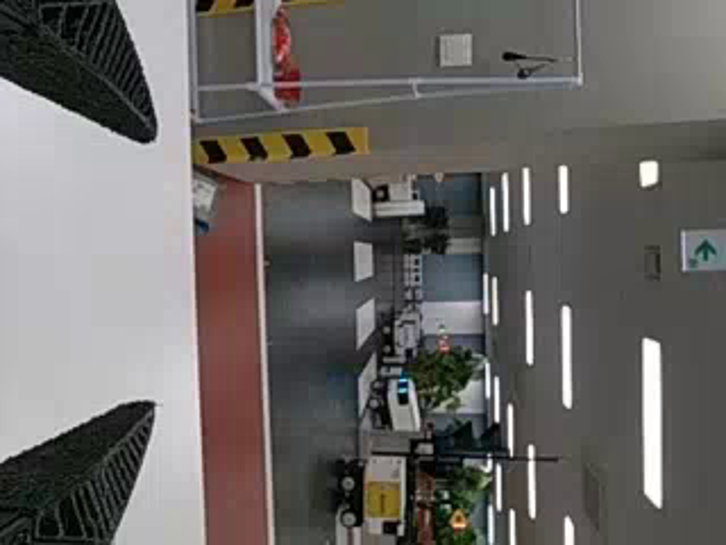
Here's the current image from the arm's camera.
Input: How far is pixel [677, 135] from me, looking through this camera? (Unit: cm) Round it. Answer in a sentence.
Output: The camera's distance to pixel [677, 135] comes out to 204 centimetres.
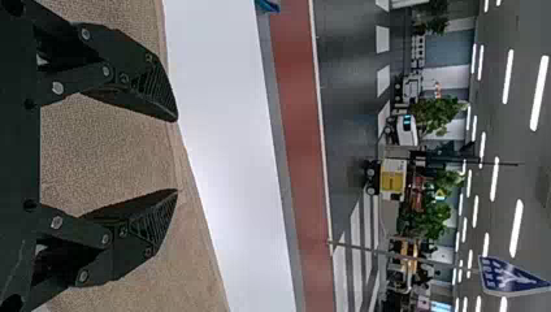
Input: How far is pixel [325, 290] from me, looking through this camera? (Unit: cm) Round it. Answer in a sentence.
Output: The camera's distance to pixel [325, 290] comes out to 359 centimetres.
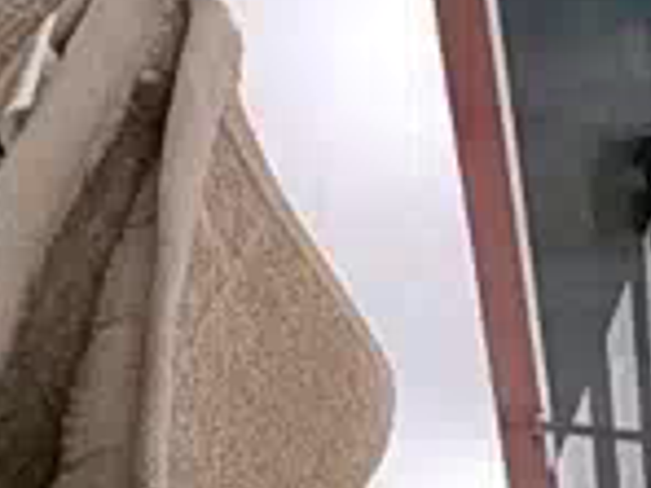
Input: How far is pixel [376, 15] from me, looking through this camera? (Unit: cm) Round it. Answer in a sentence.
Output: The camera's distance to pixel [376, 15] comes out to 40 centimetres.
